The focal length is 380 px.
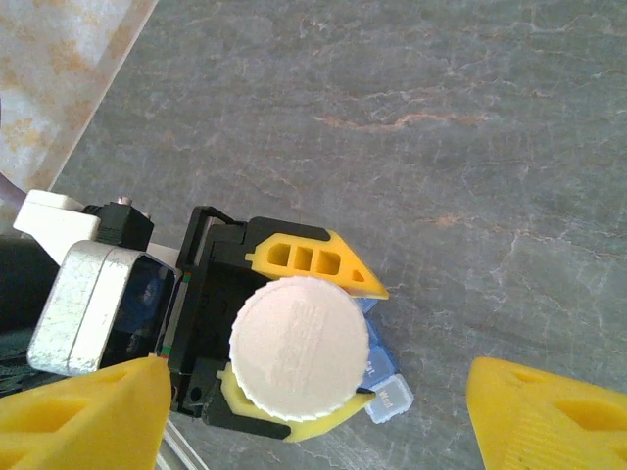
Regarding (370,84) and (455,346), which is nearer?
(455,346)

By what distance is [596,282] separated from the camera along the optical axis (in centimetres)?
30.3

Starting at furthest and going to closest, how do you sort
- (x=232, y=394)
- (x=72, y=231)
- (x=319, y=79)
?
(x=319, y=79) > (x=232, y=394) > (x=72, y=231)

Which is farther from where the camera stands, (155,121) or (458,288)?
(155,121)

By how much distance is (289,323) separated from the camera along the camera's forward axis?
110 mm

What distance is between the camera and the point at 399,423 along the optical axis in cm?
34.4

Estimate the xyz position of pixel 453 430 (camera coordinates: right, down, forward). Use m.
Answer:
(0.116, 0.170, 0.326)

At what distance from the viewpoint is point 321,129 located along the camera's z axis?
1.403 feet

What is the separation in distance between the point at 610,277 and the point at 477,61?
0.23 meters

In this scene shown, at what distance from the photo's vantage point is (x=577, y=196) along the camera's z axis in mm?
318

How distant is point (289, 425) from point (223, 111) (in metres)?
0.42

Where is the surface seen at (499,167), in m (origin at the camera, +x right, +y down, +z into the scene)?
(0.165, -0.058, 0.347)

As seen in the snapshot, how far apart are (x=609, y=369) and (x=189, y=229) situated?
323 mm

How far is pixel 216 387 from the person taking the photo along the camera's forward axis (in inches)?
6.32

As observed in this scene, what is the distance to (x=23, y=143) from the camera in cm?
61.5

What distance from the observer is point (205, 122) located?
1.637ft

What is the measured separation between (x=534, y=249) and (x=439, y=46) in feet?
0.73

